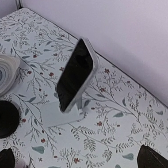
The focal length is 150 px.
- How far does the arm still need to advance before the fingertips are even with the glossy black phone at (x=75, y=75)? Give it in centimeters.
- 17.9 cm
